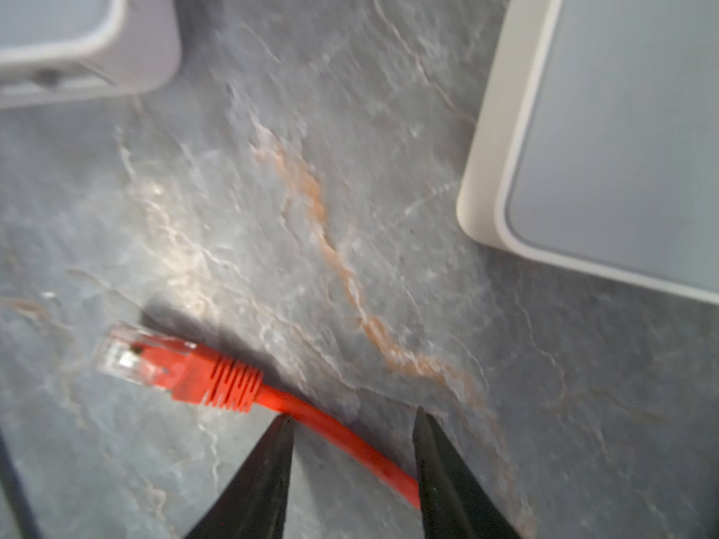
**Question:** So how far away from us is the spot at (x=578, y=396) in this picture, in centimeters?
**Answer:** 10.8

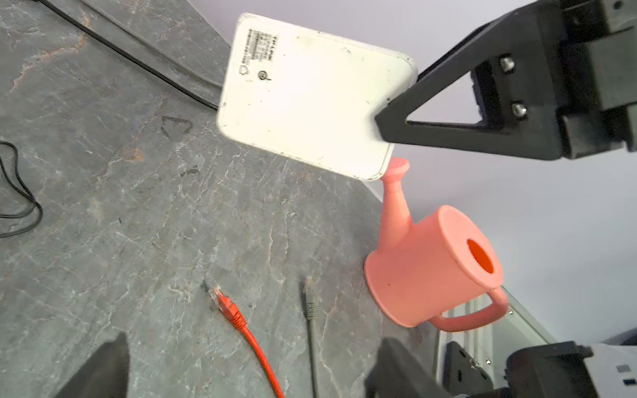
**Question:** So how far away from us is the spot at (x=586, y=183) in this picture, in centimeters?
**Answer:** 63.5

